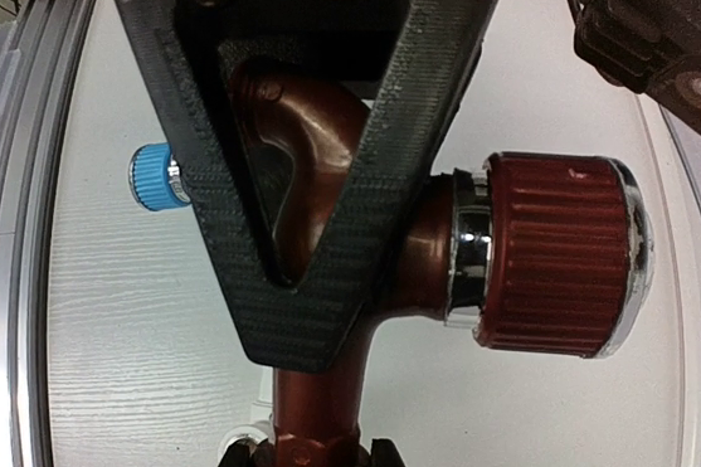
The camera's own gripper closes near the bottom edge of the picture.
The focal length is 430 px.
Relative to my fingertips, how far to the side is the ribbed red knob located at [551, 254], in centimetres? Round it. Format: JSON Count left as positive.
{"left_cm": -4}
